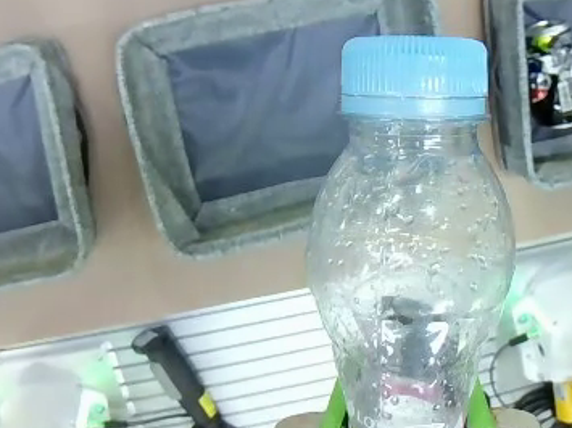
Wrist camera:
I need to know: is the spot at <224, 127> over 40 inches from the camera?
nope
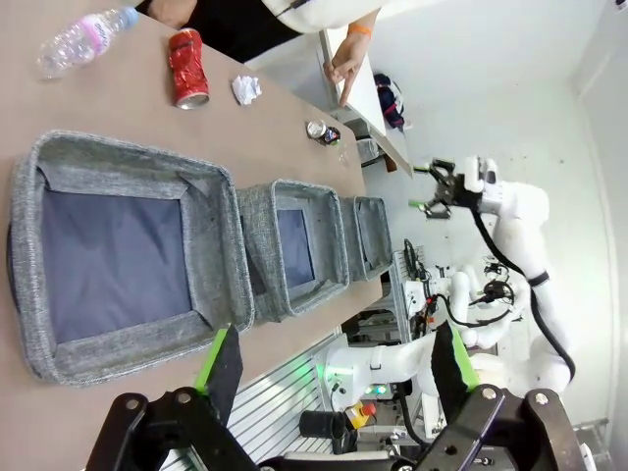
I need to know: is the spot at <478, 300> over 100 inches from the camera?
nope
